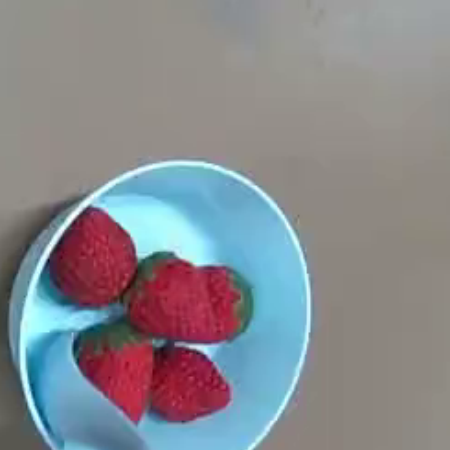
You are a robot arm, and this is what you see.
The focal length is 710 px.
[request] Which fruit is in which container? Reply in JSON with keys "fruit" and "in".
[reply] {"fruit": "strawberries", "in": "light blue bowl"}
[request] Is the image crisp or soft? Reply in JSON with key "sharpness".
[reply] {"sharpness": "soft"}
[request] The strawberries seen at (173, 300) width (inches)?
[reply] approximately 1.1 inches
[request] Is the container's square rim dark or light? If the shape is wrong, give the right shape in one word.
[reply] Round
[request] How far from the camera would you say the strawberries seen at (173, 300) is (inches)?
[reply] approximately 10.1 inches
